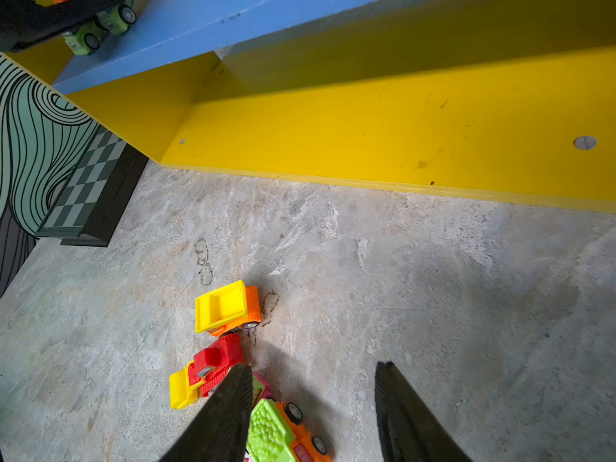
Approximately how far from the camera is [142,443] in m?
0.223

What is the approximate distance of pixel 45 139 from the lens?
0.531 meters

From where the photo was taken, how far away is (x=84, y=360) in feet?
0.983

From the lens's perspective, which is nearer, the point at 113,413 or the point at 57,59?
the point at 113,413

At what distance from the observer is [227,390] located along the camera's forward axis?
0.253ft

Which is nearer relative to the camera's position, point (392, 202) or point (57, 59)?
point (392, 202)

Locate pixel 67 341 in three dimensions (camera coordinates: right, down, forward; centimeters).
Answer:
(-30.7, 13.1, 33.1)

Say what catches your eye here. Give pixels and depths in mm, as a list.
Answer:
- loose vehicle (228, 306): 203 mm

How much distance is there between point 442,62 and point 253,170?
0.193 metres

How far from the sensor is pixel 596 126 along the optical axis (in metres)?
0.149

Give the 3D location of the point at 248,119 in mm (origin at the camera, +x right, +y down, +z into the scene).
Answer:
(-73, -127, 316)

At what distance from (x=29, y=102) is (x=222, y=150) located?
19.85 inches

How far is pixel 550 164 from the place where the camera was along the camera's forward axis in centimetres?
15.3

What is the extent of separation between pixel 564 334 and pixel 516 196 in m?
0.074

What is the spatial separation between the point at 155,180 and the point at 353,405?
37.7 centimetres

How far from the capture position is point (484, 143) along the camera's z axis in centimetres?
17.4

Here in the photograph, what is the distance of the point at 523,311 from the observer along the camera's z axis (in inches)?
5.66

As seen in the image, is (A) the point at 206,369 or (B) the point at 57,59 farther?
(B) the point at 57,59
